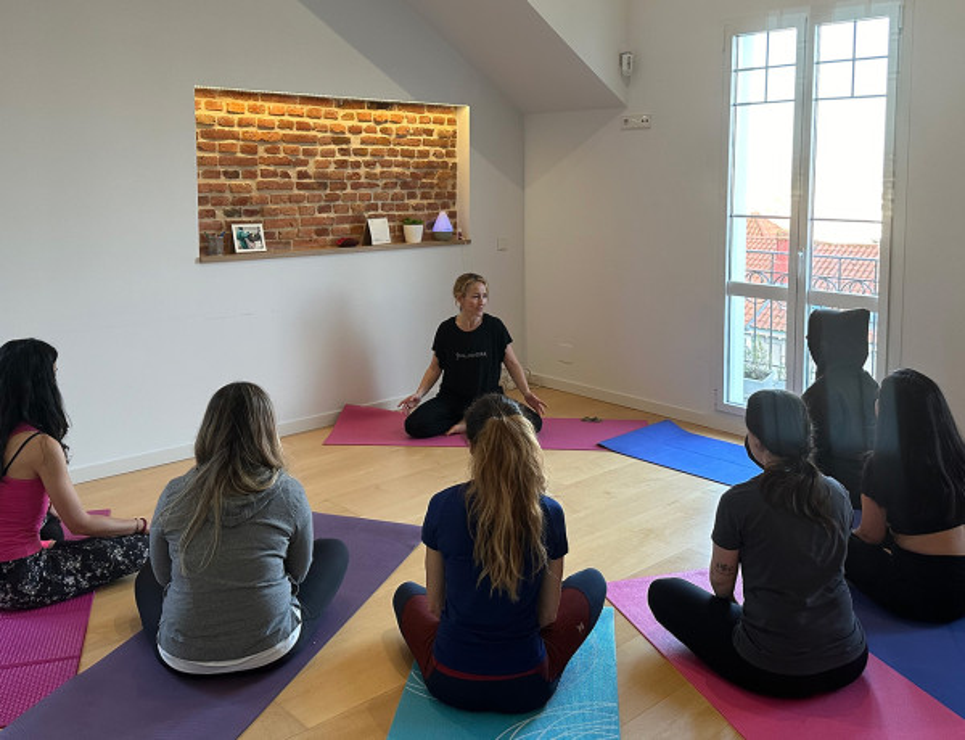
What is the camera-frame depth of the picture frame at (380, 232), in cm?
641.0
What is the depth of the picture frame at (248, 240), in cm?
581.2
